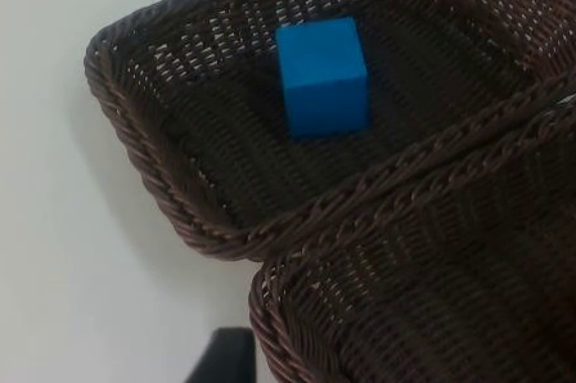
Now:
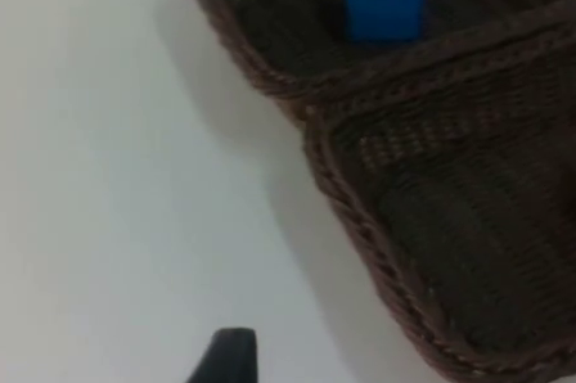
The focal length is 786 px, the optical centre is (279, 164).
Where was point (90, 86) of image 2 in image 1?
[5, 217]
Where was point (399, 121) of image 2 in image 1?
[356, 256]
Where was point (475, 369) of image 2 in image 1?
out of view
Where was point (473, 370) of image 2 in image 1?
out of view
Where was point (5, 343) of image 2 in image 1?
out of view
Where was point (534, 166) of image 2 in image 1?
[508, 283]
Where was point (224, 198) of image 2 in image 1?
[170, 353]
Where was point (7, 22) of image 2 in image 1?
out of view
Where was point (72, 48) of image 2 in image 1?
out of view
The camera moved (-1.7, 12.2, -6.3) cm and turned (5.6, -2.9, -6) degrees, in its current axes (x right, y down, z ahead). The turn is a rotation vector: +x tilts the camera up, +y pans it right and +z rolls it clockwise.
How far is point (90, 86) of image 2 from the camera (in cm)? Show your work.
In image 1: (5, 217)
Lens distortion: small
Without the rotation = (5, 217) rotated by (-5.6, 2.9, 6) degrees = (38, 266)
Shift in y = 266 - 86 = 180 px
Pixels from centre = 266 - 164 = 102 px
Depth = (focal length × move down - pixels from centre × move ahead) / shift = (786 × 12.2 - 102 × (-6.3)) / 180 = (9589.2 - (-642.6)) / 180 = 10231.8 / 180 = 56.8 cm
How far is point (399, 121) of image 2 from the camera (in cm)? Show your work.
In image 1: (356, 256)
Lens distortion: small
Without the rotation = (356, 256) rotated by (-5.6, 2.9, 6) degrees = (384, 346)
Shift in y = 346 - 121 = 225 px
Pixels from centre = 346 - 164 = 182 px
Depth = (focal length × move down - pixels from centre × move ahead) / shift = (786 × 12.2 - 182 × (-6.3)) / 225 = (9589.2 - (-1146.6)) / 225 = 10735.8 / 225 = 47.7 cm
